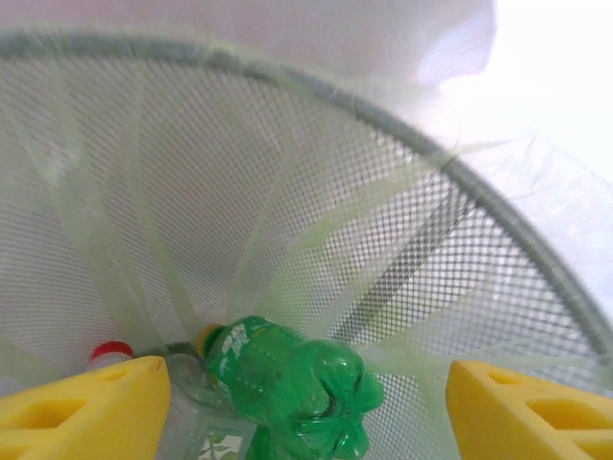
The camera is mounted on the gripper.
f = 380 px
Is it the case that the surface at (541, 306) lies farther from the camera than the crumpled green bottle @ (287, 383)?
no
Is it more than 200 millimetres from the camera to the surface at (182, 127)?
no
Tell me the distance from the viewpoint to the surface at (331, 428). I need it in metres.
around 0.185 metres
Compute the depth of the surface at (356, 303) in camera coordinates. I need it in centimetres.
around 20.3 centimetres
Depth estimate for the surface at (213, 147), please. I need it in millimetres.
around 171 millimetres
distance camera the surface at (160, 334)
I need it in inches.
around 12.0 inches
